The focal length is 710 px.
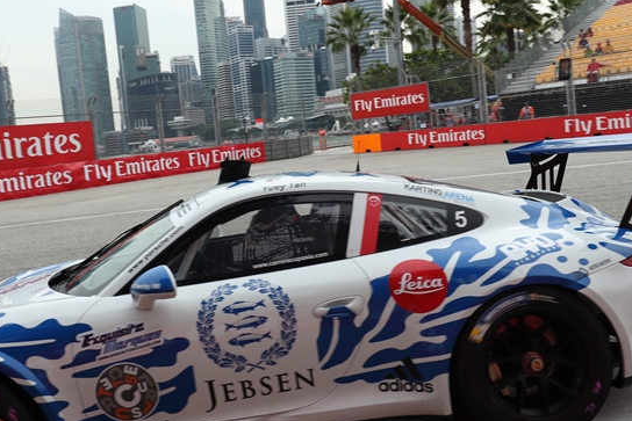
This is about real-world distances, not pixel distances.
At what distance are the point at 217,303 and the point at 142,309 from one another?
0.31 meters

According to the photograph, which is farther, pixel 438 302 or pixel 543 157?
pixel 543 157

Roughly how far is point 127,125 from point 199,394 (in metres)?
23.9

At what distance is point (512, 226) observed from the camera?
3.34m

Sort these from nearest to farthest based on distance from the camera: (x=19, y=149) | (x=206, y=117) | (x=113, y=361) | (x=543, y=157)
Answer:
(x=113, y=361) < (x=543, y=157) < (x=19, y=149) < (x=206, y=117)

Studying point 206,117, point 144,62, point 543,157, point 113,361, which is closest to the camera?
point 113,361

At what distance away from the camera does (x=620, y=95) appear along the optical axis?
87.7 feet

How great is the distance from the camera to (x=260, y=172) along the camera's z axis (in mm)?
21941

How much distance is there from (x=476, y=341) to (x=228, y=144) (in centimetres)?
2614

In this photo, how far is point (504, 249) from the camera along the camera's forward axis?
3186 mm

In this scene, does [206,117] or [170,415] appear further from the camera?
[206,117]

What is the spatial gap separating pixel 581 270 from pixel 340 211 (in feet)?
3.54

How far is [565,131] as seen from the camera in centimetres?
2317

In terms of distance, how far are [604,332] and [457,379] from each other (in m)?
0.68

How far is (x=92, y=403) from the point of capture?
287 cm

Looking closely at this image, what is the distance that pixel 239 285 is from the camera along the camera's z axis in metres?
2.99

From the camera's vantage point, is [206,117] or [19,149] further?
[206,117]

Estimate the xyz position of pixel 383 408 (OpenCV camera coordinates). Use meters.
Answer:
(0.29, 0.85, 3.07)

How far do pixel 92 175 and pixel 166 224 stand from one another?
20304mm

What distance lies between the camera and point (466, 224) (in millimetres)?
3309

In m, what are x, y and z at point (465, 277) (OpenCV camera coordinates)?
(0.64, 0.29, 3.09)

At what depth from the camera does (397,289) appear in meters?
3.04

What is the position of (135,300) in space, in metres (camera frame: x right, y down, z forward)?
(-0.75, 0.37, 2.90)
